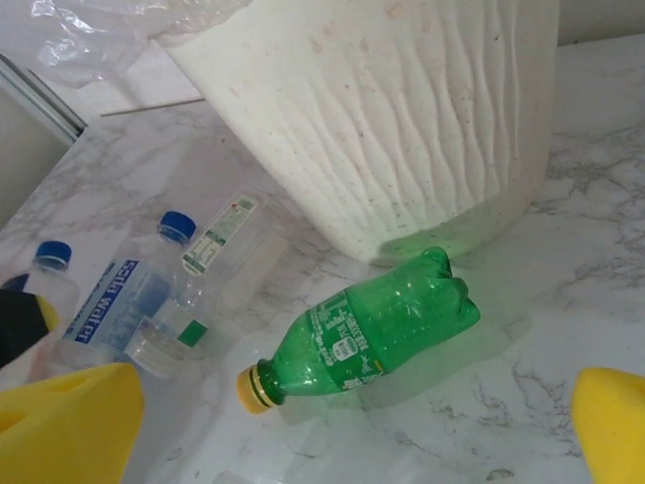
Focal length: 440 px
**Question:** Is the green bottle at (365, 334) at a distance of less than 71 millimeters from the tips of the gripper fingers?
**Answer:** nope

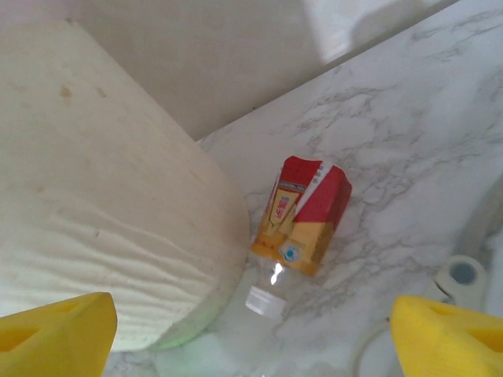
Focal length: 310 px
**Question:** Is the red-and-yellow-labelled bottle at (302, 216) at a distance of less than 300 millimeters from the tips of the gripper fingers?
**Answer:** yep

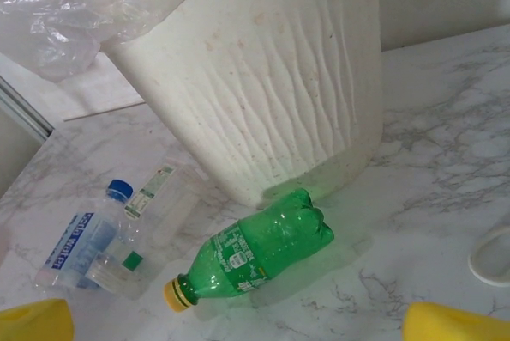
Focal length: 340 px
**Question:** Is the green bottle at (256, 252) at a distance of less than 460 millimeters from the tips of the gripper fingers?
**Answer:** yep

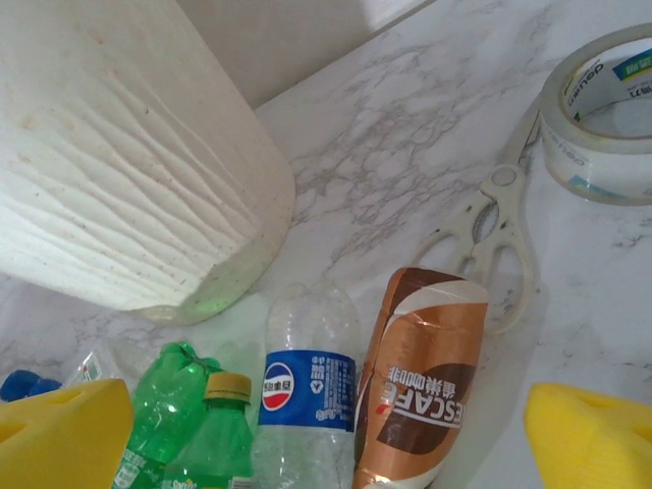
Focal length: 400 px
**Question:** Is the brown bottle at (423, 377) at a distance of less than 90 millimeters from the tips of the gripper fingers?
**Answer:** nope

